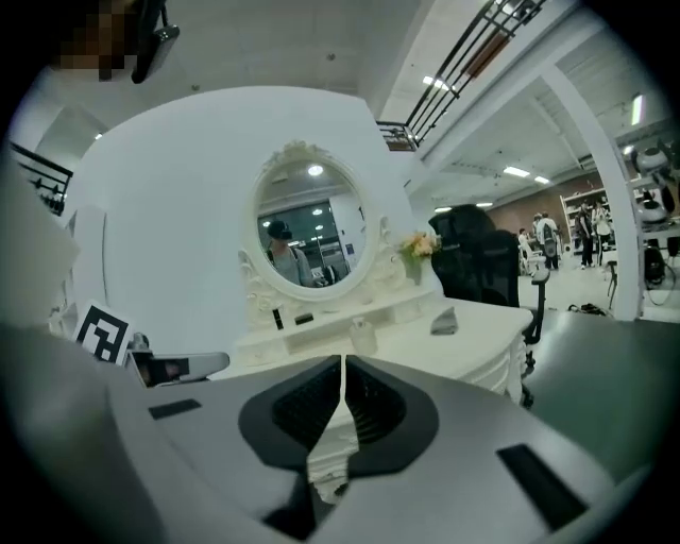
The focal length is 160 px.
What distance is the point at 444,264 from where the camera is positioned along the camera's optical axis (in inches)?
25.91

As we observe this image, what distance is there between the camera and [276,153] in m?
0.564

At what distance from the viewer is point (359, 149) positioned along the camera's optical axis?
67.0 cm

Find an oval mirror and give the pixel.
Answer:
[308,240]

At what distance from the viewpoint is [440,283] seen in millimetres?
624

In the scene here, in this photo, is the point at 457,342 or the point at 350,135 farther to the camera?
the point at 350,135

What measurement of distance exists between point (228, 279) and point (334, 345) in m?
0.471

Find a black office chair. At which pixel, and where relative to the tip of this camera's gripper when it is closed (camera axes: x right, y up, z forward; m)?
[478, 266], offset (0.599, 0.086, 0.473)

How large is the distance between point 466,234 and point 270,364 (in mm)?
902

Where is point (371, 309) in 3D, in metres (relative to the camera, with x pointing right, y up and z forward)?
(0.093, -0.118, 0.513)

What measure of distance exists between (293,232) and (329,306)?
1.116 ft

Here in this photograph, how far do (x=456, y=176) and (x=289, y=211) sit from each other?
382.3 centimetres

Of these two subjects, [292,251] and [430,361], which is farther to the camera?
[292,251]

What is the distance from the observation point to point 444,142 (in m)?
1.808

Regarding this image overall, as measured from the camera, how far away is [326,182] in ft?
2.156

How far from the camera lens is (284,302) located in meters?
0.589

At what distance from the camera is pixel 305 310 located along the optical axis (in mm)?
601

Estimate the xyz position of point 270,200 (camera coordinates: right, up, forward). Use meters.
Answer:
(-0.307, 0.312, 0.614)

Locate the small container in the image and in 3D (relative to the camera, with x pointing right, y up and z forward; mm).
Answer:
(362, 336), at (51, -160, 393)

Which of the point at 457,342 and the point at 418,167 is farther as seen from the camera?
the point at 418,167
